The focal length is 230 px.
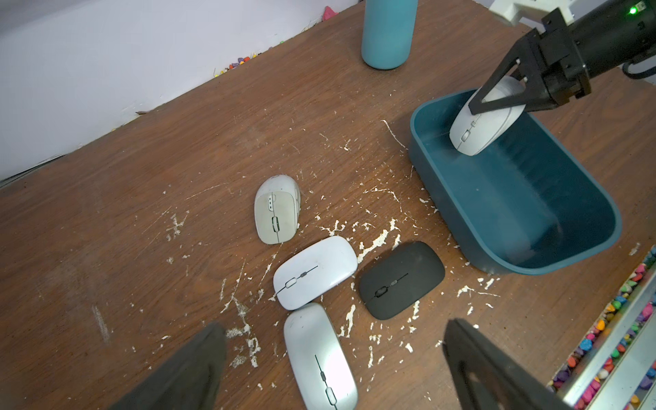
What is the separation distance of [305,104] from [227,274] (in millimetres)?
314

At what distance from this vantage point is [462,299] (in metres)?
0.283

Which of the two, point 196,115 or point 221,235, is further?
point 196,115

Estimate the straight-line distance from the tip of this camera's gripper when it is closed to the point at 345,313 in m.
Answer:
0.207

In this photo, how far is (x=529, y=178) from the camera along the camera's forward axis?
0.337m

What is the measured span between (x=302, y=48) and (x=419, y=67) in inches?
10.24

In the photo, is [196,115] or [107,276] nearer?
[107,276]

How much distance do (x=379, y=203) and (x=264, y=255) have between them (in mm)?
180

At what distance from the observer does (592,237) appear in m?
0.262

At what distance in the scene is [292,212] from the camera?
1.035ft

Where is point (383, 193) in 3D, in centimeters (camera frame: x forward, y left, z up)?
(35.1, -8.2, 1.1)

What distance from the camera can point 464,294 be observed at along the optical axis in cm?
28.5

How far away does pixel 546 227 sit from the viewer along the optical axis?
312 mm

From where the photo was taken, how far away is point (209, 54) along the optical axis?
1.627 feet

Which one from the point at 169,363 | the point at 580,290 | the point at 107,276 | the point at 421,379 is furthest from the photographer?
the point at 107,276

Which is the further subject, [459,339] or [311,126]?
[311,126]

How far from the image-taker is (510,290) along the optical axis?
0.928ft

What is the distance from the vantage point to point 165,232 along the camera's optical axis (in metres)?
0.350

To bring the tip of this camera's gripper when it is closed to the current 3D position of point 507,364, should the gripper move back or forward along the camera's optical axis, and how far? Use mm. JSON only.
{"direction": "back", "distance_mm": 34}

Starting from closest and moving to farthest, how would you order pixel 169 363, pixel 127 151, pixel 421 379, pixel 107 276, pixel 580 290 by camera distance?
pixel 169 363
pixel 421 379
pixel 580 290
pixel 107 276
pixel 127 151

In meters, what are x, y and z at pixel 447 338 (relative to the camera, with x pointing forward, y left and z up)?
(0.088, -0.045, -0.049)

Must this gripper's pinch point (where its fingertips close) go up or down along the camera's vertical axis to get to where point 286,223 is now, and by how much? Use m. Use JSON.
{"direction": "up", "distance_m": 0.022}

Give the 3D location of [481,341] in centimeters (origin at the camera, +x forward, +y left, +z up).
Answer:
(7.2, -4.7, -4.1)

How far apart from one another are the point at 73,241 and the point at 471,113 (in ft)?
1.970

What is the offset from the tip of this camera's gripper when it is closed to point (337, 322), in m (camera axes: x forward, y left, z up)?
(0.187, -0.009, -0.088)

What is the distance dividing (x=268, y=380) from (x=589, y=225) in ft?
1.361

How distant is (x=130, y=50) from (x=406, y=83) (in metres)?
0.518
